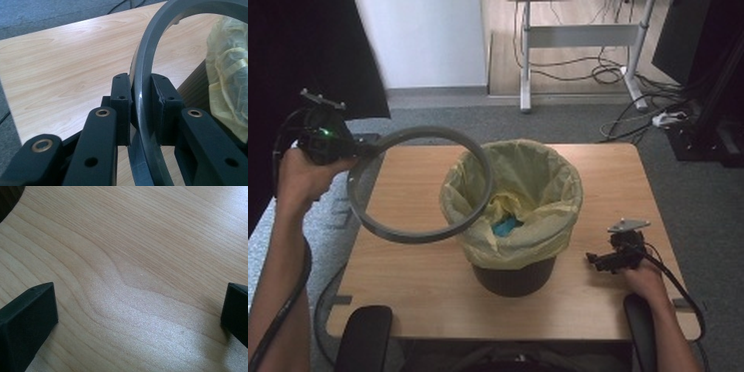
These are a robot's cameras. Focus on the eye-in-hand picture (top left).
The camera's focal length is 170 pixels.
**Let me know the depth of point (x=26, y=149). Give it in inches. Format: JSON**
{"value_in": 2.3}

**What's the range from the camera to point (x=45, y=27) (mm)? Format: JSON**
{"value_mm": 1226}

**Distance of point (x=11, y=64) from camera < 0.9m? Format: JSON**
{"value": true}

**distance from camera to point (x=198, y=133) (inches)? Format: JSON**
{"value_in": 2.5}

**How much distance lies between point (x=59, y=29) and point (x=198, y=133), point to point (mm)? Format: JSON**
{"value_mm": 510}

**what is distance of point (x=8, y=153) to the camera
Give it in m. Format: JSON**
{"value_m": 0.885}

